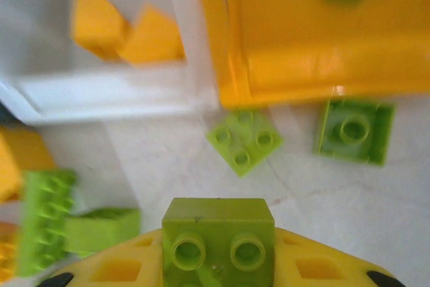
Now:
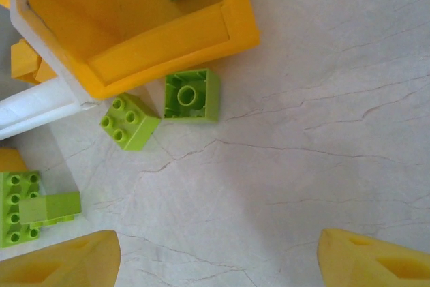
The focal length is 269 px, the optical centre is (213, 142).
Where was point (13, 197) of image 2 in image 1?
[47, 207]
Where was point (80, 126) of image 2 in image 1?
[151, 123]
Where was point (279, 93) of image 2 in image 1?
out of view
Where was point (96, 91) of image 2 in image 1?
[234, 97]
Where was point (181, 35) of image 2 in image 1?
[397, 59]
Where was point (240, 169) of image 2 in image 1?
[383, 223]
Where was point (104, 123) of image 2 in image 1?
[217, 137]
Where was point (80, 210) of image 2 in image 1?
[139, 234]
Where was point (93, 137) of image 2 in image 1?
[171, 142]
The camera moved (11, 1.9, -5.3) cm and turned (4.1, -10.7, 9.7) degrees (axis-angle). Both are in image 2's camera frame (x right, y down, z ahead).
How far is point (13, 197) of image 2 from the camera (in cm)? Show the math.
Match in image 1: (47, 207)
Lens distortion: small
Corrected for the turn = (47, 207) rotated by (-4.1, 10.7, -9.7) degrees = (120, 243)
Shift in x = 120 - 13 = 107 px
Pixels from centre = 120 - 213 = -93 px
Depth = (focal length * move right - pixels from centre * move ahead) / shift = (269 * 11 - (-93) * (-5.3)) / 107 = (2959 - 492.9) / 107 = 2466.1 / 107 = 23.0 cm
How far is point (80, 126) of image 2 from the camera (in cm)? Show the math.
Match in image 1: (151, 123)
Lens distortion: small
Corrected for the turn = (151, 123) rotated by (-4.1, 10.7, -9.7) degrees = (202, 149)
Shift in x = 202 - 80 = 122 px
Pixels from centre = 202 - 213 = -11 px
Depth = (focal length * move right - pixels from centre * move ahead) / shift = (269 * 11 - (-11) * (-5.3)) / 122 = (2959 - 58.3) / 122 = 2900.7 / 122 = 23.8 cm
